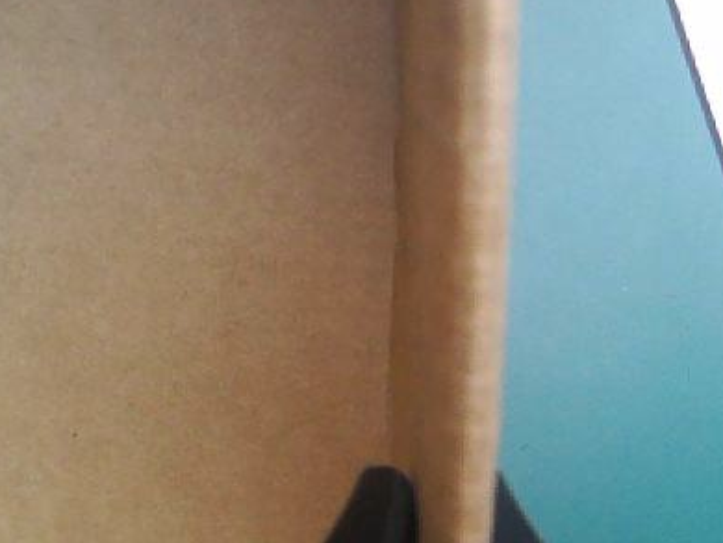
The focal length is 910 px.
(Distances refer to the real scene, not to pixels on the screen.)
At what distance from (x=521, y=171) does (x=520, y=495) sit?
0.087 meters

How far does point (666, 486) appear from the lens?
0.249 m

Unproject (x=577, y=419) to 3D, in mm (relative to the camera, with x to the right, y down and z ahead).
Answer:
(58, 40, 243)

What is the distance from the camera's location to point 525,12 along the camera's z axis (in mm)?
240

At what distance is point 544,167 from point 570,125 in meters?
0.013

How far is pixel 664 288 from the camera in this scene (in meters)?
0.246

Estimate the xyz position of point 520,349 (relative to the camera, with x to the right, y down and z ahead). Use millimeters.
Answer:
(42, 21, 241)

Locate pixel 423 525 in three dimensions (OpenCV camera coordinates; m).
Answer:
(0.007, 0.029, 0.103)

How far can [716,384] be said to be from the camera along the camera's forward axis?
249 millimetres

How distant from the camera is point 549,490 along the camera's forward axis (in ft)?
0.804

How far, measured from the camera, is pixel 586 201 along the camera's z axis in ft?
0.794

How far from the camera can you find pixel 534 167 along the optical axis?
0.240 m

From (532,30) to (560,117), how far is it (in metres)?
0.024

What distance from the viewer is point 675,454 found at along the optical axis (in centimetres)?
24.8

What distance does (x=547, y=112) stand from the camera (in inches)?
9.46

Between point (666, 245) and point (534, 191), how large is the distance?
0.040 metres
